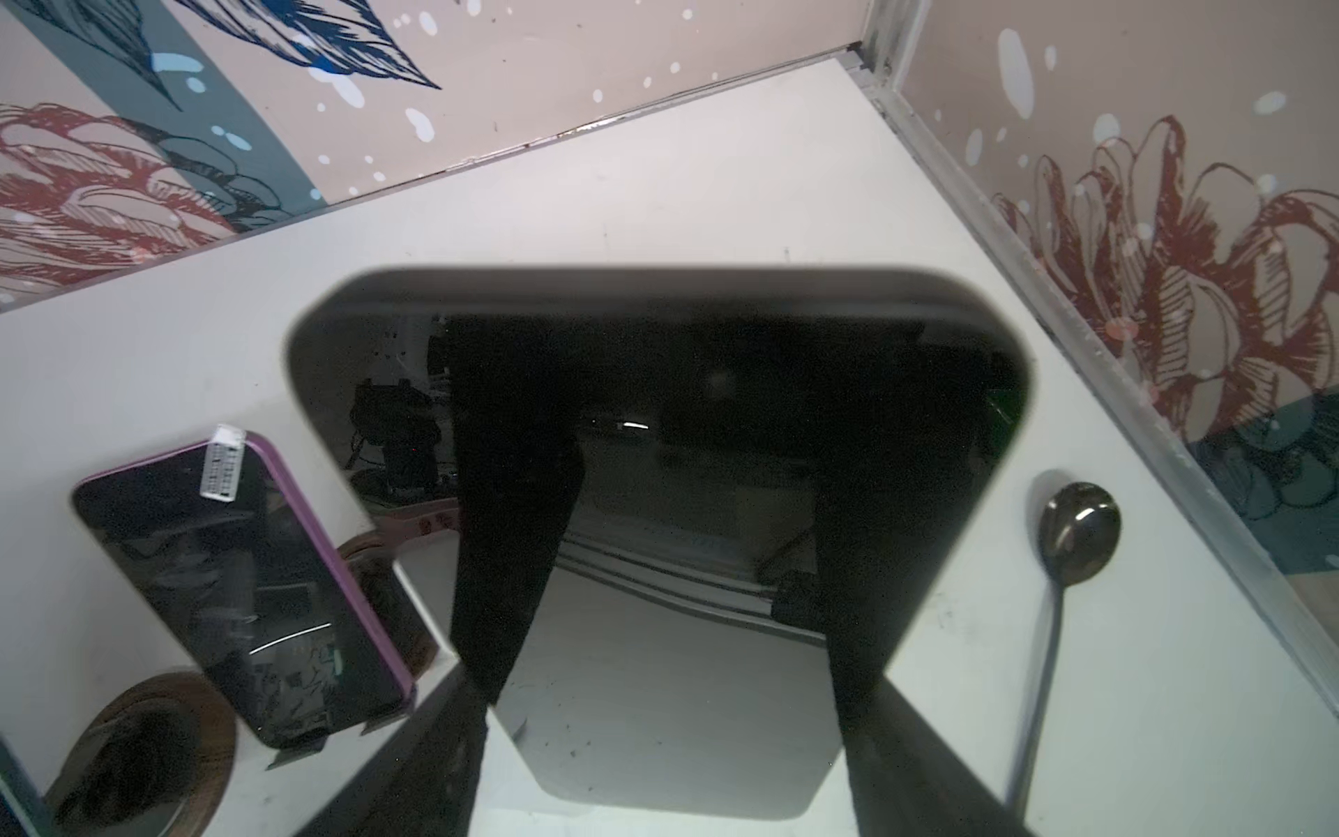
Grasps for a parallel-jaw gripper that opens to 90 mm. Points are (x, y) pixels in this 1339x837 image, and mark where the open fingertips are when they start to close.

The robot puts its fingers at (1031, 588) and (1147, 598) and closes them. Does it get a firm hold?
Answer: No

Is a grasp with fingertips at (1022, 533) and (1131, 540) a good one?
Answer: Yes

